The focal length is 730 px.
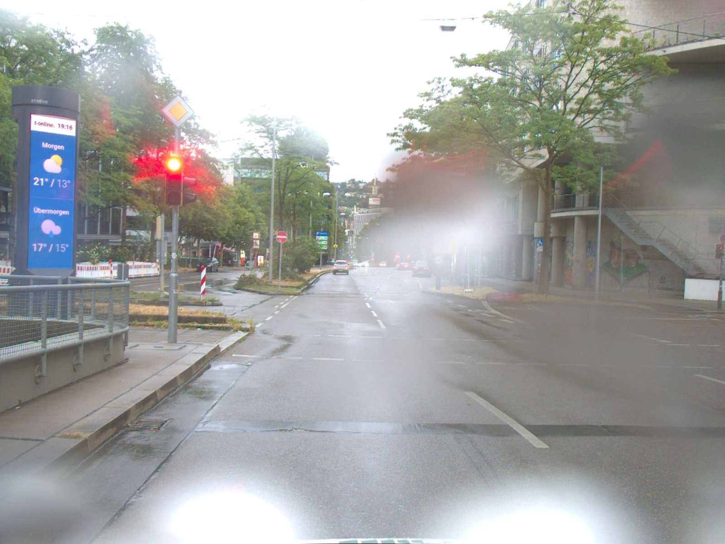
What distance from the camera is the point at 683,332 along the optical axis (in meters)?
19.6

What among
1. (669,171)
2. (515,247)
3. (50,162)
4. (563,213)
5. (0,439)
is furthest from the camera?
(515,247)

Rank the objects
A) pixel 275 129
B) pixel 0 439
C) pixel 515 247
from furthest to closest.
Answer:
pixel 515 247, pixel 275 129, pixel 0 439

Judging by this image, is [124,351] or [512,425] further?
[124,351]

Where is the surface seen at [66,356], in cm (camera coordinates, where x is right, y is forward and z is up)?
(-325, 804, -88)

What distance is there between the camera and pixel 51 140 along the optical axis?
1638 centimetres

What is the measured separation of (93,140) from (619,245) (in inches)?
1514

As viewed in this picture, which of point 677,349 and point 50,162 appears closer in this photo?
point 677,349

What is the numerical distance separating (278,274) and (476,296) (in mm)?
15740

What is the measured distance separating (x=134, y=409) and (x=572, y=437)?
4295mm

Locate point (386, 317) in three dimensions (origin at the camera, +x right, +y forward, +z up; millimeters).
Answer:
(746, 22671, -1347)

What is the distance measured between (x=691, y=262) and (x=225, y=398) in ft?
115

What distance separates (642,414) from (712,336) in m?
12.2

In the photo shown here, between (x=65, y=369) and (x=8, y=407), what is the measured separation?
1.41m

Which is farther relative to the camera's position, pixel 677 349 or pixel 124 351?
pixel 677 349

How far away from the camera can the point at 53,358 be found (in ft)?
25.3

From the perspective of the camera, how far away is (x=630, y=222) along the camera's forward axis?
141 feet

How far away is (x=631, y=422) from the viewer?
7.64 meters

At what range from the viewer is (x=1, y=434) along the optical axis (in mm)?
6002

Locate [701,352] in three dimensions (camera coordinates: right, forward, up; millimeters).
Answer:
(6773, 14658, -1536)

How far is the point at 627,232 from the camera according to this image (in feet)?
139

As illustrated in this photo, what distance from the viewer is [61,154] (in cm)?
1666

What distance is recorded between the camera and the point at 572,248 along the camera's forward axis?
51.0 metres
